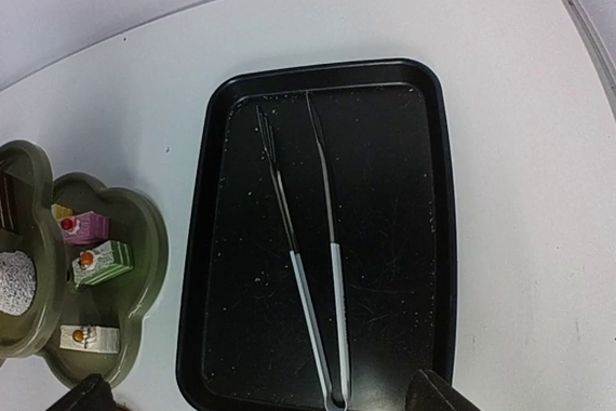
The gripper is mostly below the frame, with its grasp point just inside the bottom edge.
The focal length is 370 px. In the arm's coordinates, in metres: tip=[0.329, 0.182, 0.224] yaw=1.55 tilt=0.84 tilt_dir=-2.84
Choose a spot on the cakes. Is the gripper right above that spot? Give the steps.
Cakes: at (9, 281)
Spot straight below the gripper: (351, 348)
Offset right in the image ≈ -0.240 m
Offset up in the image ≈ 0.048 m
Image right, in the arm's axes = (cos(yaw), sin(yaw)) = (cos(1.55), sin(1.55)) = (0.021, 1.000)
Image up, in the arm's axes = (-sin(yaw), cos(yaw)) = (-1.000, 0.021)
Move = offset right * image right + offset up * image up = -0.240 * (0.021, 1.000) + 0.048 * (-1.000, 0.021) = (-0.053, -0.239) m
New position = tip + move = (0.329, 0.182) + (-0.053, -0.239) = (0.276, -0.057) m
Distance to move = sqrt((-0.053)^2 + (-0.239)^2) = 0.245 m
Lined up (within 0.02 m)? 0.245 >= 0.02, so no
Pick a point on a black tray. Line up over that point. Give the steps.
Black tray: at (389, 220)
Spot straight below the gripper: (351, 348)
Offset right in the image ≈ 0.042 m
Offset up in the image ≈ 0.110 m
Image right, in the arm's axes = (cos(yaw), sin(yaw)) = (cos(1.55), sin(1.55)) = (0.021, 1.000)
Image up, in the arm's axes = (-sin(yaw), cos(yaw)) = (-1.000, 0.021)
Move = offset right * image right + offset up * image up = 0.042 * (0.021, 1.000) + 0.110 * (-1.000, 0.021) = (-0.109, 0.044) m
New position = tip + move = (0.329, 0.182) + (-0.109, 0.044) = (0.220, 0.226) m
Distance to move = sqrt((-0.109)^2 + 0.044^2) = 0.118 m
Already lined up (within 0.02 m)? 0.118 >= 0.02, so no
